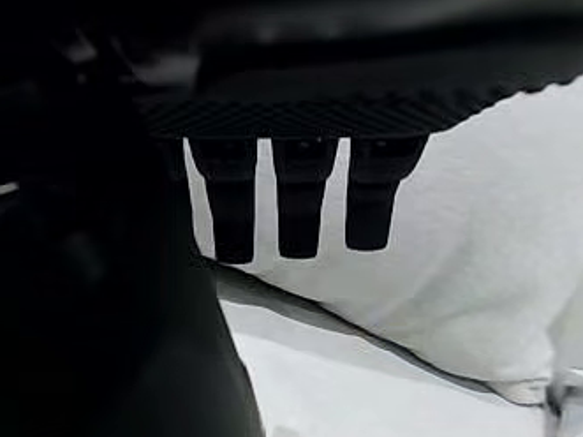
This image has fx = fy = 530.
Operator: Is point x=428, y=81 or point x=354, y=226 the nearer one?
Robot: point x=428, y=81
Operator: Is point x=317, y=328 or point x=506, y=60 the nearer one?
Robot: point x=506, y=60
Operator: Is point x=405, y=339 or point x=347, y=62 the nearer one?
Robot: point x=347, y=62
Operator: distance from camera to point x=511, y=48 (millimeters)?
Robot: approximately 67 mm
Operator: How distant is point x=428, y=81 from point x=347, y=62 (millimeters)?
Robot: approximately 12 mm
Operator: How far is point x=354, y=226 away from point x=506, y=60 (millimeters)?
Robot: approximately 114 mm
Operator: Q: distance between point x=317, y=328 and point x=511, y=48 (millimeters)?
Robot: approximately 285 mm
